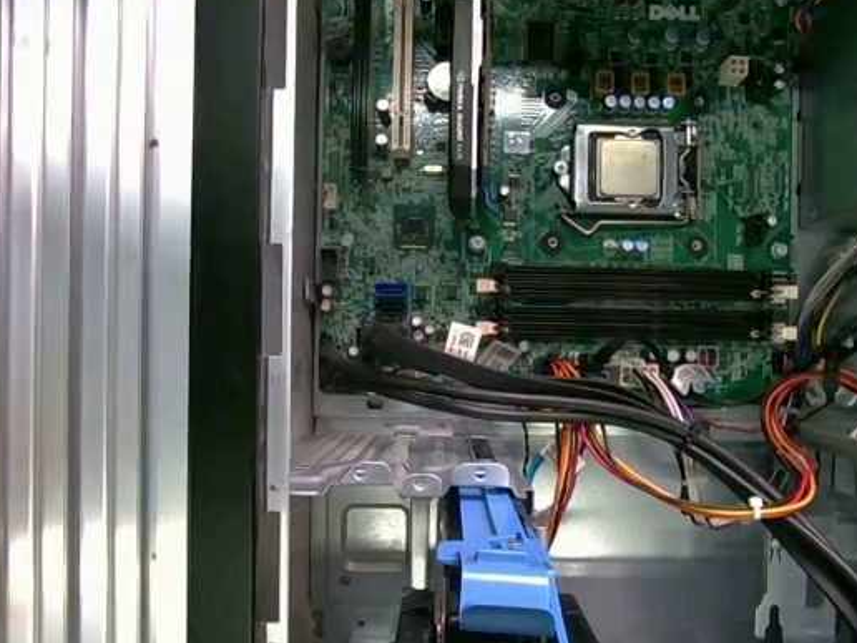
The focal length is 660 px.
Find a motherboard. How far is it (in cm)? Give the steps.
Pixel: (557, 132)
Opposite edges: (321, 176), (793, 176)
Apparent size = 793 - 321 = 472 px
Real size ≈ 24.7 cm
Depth = focal length * real size / apparent size = 660 * 24.7 / 472 = 34.5 cm
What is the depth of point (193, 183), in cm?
18.1
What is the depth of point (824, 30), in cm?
32.9
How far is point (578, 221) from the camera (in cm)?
34.1
